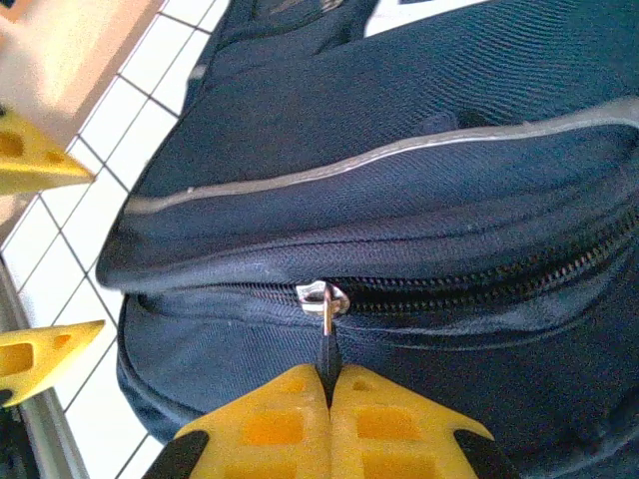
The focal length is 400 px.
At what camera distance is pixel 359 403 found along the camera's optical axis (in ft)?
0.234

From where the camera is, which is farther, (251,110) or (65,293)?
(65,293)

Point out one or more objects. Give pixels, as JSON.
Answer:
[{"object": "metal slider", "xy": [321, 295]}]

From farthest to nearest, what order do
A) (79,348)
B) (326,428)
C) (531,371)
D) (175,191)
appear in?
(175,191) > (79,348) > (531,371) > (326,428)

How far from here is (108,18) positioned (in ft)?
1.819

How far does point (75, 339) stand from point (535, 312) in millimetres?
164

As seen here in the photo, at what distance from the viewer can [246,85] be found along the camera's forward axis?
223 mm

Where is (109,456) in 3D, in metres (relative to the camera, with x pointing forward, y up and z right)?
(0.337, -0.184, -0.181)

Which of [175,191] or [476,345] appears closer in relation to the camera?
[476,345]

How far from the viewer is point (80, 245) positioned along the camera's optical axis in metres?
0.456

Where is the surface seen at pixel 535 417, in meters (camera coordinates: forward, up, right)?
(0.108, -0.048, 0.060)

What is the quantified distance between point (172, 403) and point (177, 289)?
47 mm

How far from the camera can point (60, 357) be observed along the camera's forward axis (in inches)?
5.91

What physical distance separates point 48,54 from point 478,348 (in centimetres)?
65.9

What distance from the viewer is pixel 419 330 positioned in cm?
11.4

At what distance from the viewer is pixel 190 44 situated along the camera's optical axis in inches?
18.36

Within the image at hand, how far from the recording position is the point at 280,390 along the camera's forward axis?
78 millimetres

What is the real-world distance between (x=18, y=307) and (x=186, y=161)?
424mm
